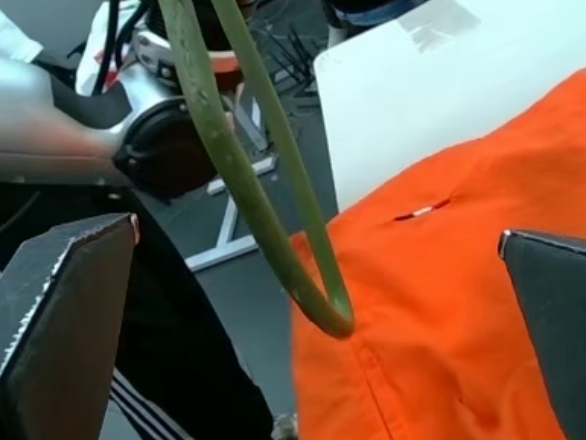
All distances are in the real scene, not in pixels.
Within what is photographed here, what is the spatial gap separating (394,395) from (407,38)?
0.418 m

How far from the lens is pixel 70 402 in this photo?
7.0 centimetres

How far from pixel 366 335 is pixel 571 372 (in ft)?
0.727

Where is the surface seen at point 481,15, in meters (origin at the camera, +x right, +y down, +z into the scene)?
(0.173, -0.188, 0.549)

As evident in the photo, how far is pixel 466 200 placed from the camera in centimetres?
35.2

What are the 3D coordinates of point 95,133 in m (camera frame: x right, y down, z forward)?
(-0.110, -0.049, 0.331)

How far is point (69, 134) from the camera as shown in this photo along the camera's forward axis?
325mm

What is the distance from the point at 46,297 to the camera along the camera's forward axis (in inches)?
2.66

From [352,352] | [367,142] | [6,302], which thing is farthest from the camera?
[367,142]

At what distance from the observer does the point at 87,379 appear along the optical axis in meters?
0.076

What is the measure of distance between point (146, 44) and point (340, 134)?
8.91 inches

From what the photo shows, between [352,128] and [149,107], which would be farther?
[352,128]

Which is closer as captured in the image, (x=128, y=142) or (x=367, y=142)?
(x=128, y=142)

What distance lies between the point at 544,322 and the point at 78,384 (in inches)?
2.67

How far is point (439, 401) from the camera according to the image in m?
0.257

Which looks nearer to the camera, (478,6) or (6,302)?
(6,302)

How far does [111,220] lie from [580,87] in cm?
33.8

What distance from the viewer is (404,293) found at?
0.318m

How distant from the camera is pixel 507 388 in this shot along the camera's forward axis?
0.245m

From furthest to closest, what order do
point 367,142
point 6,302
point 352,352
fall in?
point 367,142
point 352,352
point 6,302

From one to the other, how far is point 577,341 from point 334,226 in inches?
12.39

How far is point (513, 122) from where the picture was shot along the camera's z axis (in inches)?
14.78

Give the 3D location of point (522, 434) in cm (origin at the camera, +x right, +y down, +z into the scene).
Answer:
(8.6, 8.0, 22.8)
